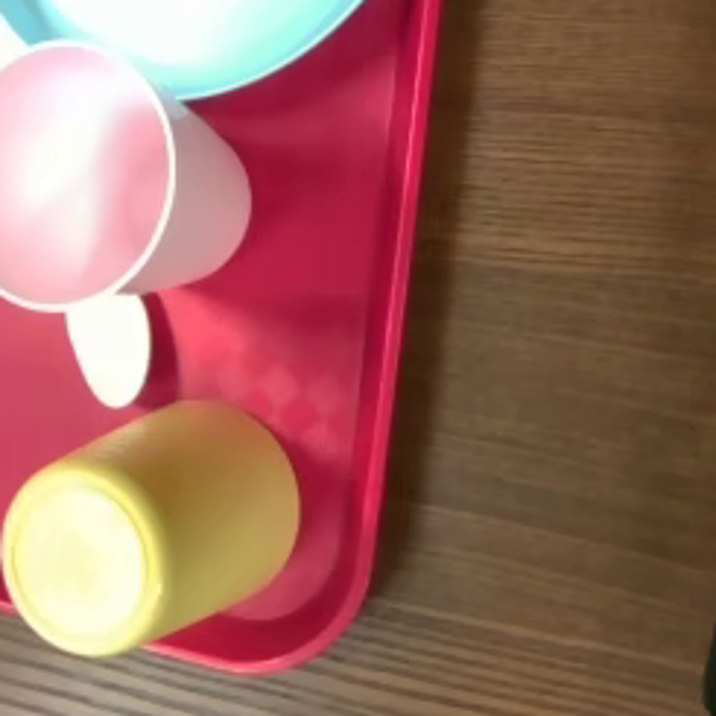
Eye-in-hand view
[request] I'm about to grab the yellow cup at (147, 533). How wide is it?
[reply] 6.2 centimetres
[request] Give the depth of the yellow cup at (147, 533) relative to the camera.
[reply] 26.1 centimetres
